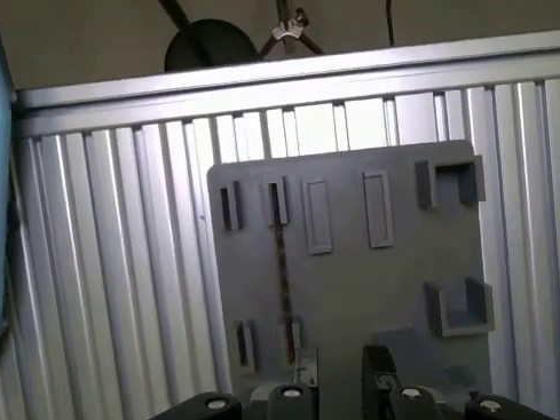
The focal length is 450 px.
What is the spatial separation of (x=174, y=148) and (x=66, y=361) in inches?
7.62

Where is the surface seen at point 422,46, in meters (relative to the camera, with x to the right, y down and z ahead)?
(0.110, -0.127, 0.348)

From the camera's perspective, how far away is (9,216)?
0.367m

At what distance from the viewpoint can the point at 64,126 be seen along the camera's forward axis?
0.364m

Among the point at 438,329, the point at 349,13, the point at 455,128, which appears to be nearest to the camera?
the point at 438,329

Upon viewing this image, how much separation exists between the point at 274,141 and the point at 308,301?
0.128 meters

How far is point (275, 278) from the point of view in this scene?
1.157ft

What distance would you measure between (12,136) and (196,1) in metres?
0.896

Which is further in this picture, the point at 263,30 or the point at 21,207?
the point at 263,30

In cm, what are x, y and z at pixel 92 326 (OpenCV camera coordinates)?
(-15.1, 9.4, 36.8)

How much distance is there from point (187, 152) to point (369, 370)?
262mm

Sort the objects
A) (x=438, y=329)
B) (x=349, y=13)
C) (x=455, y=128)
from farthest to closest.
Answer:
(x=349, y=13) > (x=455, y=128) > (x=438, y=329)

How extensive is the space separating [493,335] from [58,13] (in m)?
1.229

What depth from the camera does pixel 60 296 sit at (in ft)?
1.211

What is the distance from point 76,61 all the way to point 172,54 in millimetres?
242

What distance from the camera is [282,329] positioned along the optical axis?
0.349 metres

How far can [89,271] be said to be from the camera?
1.202 feet

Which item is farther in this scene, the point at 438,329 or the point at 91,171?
the point at 91,171

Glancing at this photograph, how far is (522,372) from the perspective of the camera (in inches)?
13.86

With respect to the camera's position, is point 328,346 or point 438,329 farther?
point 328,346

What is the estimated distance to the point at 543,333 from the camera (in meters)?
0.350

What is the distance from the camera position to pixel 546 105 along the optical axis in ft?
1.129

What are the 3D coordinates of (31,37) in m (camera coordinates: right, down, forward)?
(-0.616, -0.429, 1.163)
